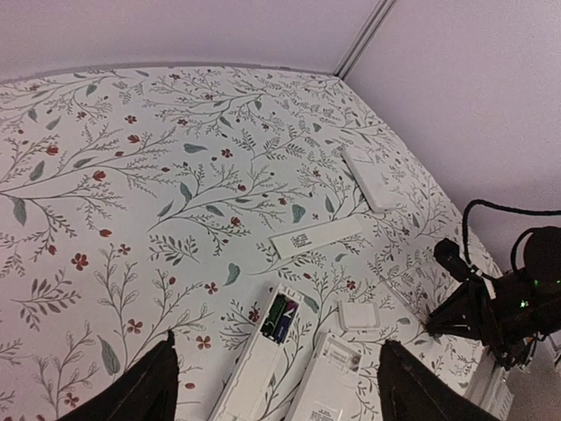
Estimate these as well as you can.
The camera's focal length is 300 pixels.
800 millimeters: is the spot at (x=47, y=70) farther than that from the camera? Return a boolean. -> False
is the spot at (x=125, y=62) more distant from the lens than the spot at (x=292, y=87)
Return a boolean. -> False
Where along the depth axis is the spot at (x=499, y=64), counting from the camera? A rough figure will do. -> Approx. 504 millimeters.
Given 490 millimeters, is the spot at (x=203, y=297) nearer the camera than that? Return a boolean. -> True
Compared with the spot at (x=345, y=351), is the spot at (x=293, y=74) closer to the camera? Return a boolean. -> False
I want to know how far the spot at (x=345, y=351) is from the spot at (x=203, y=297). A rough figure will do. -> Approx. 157 millimeters.
